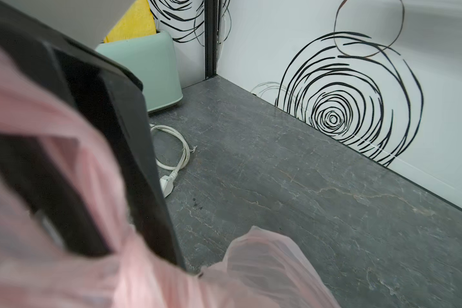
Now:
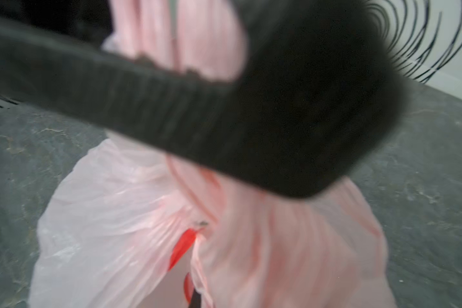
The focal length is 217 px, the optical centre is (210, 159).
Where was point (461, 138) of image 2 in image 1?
[419, 226]
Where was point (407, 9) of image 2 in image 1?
[366, 104]
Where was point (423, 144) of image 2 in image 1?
[383, 229]
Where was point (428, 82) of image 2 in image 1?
[389, 166]
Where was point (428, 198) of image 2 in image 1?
[388, 288]
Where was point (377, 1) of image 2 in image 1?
[341, 93]
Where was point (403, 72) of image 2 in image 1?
[366, 153]
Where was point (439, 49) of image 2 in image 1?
[395, 139]
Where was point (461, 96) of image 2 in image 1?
[419, 181]
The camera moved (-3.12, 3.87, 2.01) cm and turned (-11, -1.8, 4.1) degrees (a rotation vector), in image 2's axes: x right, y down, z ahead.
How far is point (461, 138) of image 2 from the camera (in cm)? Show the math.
Match in image 1: (419, 226)
Lens distortion: small, but non-square pixels can throw off triangulation
Depth: about 33.4 cm
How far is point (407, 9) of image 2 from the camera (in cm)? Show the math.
Match in image 1: (366, 104)
Lens distortion: small, but non-square pixels can throw off triangulation
Depth: about 40.7 cm
